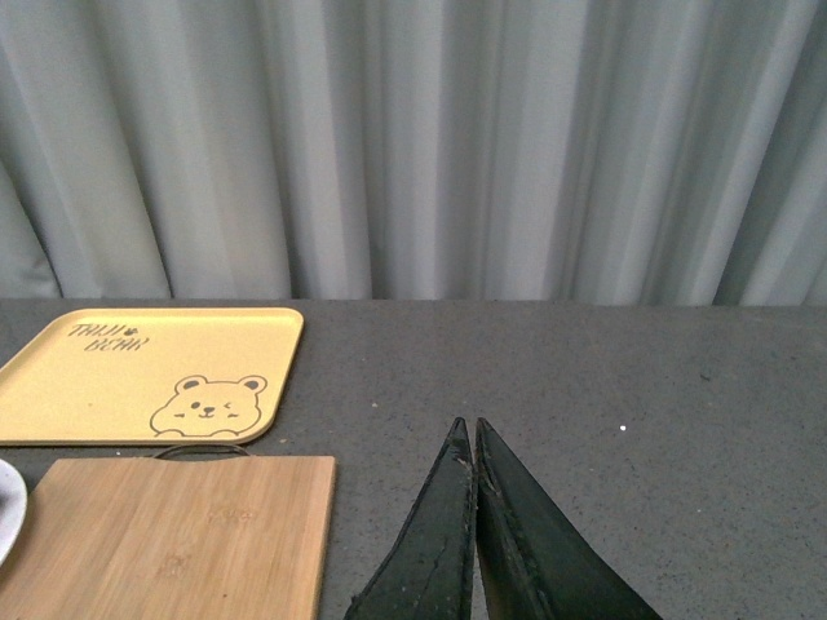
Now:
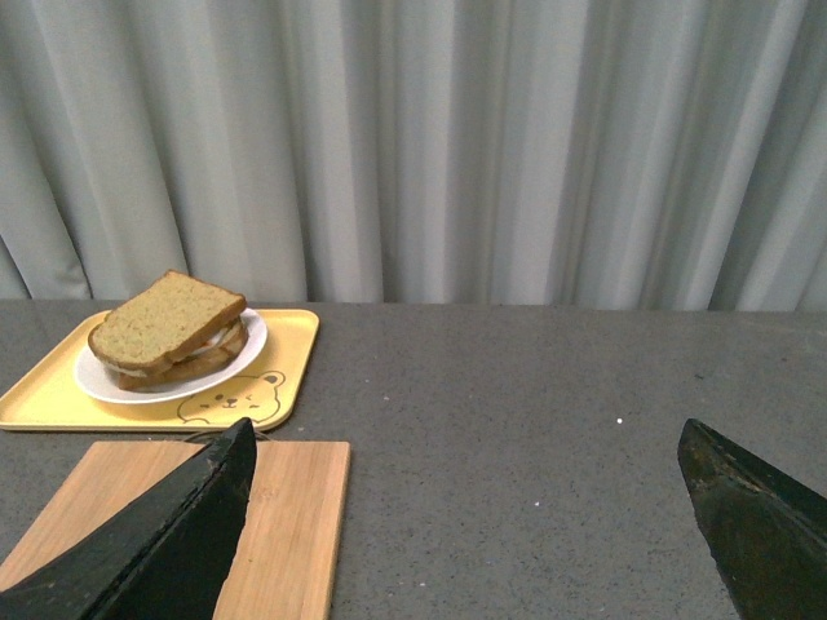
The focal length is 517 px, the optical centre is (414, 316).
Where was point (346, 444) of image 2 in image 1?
[331, 459]
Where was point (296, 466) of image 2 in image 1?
[276, 485]
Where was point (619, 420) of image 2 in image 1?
[623, 427]
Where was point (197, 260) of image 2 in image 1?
[172, 256]
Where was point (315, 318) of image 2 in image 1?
[300, 317]
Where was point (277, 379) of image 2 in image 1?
[258, 384]
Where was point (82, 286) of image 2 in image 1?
[50, 283]
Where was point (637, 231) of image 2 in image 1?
[639, 223]
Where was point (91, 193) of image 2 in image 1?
[55, 184]
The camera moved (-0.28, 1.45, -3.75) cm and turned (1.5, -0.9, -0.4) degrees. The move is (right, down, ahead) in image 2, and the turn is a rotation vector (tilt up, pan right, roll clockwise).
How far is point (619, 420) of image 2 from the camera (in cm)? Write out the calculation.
Match in image 1: (623, 427)
Lens distortion: small
With the camera's turn undone = (623, 427) rotated by (-1.5, 0.9, 0.4) degrees = (633, 444)
Shift in y = 444 - 420 = 24 px
Pixels from centre = 444 - 316 = 128 px
Depth = (focal length * move down - pixels from centre * move ahead) / shift = (517 * 1.45 - 128 * (-3.75)) / 24 = (749.65 - (-480)) / 24 = 1229.65 / 24 = 51.2 cm
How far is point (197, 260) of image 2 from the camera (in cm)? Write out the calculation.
Match in image 1: (172, 256)
Lens distortion: small
With the camera's turn undone = (172, 256) rotated by (-1.5, 0.9, 0.4) degrees = (183, 268)
Shift in x = 183 - 197 = -14 px
Pixels from centre = 183 - 414 = -231 px
Depth = (focal length * move right - pixels from centre * move ahead) / shift = (517 * (-0.28) - (-231) * (-3.75)) / (-14) = (-144.76 - 866.25) / (-14) = -1011.01 / (-14) = 72.2 cm
